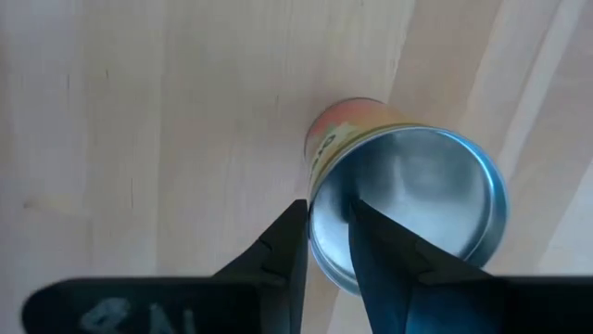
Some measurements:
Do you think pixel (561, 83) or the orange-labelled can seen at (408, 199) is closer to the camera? The orange-labelled can seen at (408, 199)
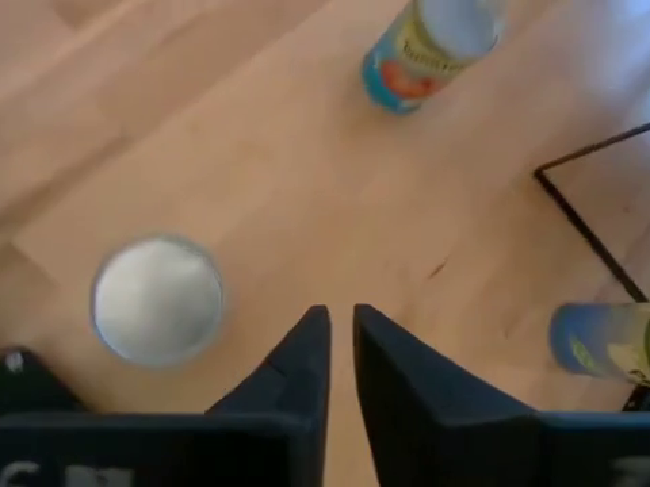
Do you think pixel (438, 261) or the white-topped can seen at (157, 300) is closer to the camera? The white-topped can seen at (157, 300)
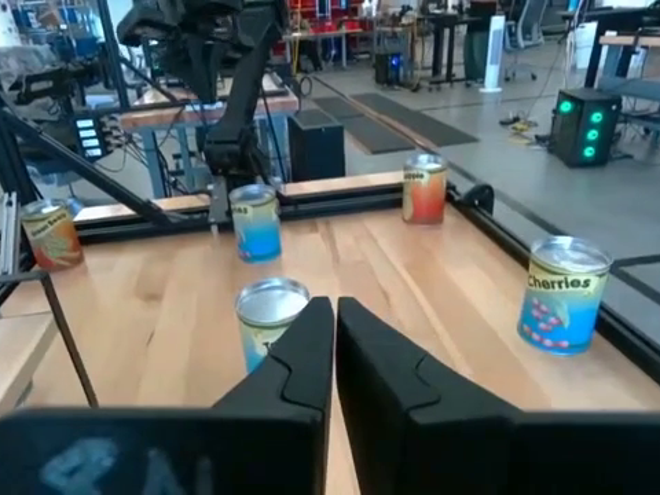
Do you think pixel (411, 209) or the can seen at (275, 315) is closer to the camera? The can seen at (275, 315)
